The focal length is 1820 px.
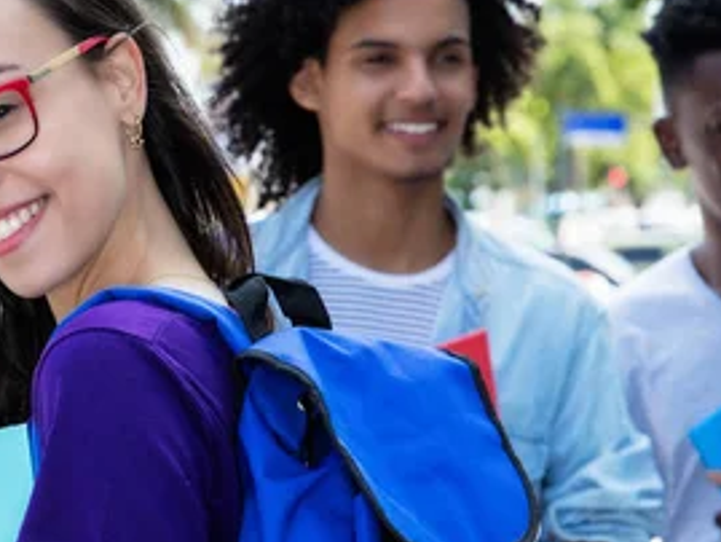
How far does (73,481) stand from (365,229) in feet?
4.88

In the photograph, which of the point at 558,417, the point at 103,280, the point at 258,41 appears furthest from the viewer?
the point at 258,41

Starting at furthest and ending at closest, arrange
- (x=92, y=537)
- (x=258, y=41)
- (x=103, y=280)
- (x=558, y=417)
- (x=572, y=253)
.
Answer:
(x=572, y=253)
(x=258, y=41)
(x=558, y=417)
(x=103, y=280)
(x=92, y=537)

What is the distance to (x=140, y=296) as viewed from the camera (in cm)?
145

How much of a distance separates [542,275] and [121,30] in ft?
3.71

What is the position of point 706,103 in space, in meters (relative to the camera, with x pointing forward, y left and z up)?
(3.16, -0.58, 0.28)

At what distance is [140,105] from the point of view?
5.53 ft

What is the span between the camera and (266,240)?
286cm

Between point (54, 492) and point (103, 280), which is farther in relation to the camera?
point (103, 280)

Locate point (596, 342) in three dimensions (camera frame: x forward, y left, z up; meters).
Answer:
(2.67, -0.34, -0.10)

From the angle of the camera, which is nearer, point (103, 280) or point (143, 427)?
point (143, 427)

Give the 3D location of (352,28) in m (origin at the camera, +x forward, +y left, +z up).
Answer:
(2.92, 0.01, 0.38)

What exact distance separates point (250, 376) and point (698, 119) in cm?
187

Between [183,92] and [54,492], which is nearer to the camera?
[54,492]

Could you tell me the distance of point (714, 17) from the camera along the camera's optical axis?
3169 millimetres

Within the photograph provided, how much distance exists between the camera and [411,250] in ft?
9.19

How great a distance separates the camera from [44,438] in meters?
1.41

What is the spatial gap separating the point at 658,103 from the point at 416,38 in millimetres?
748

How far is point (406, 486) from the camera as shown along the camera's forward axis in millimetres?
1467

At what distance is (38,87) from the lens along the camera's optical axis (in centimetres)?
158

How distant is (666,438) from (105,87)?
159cm

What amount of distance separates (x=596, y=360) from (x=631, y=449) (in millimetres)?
136

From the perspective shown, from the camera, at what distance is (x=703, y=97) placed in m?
3.17
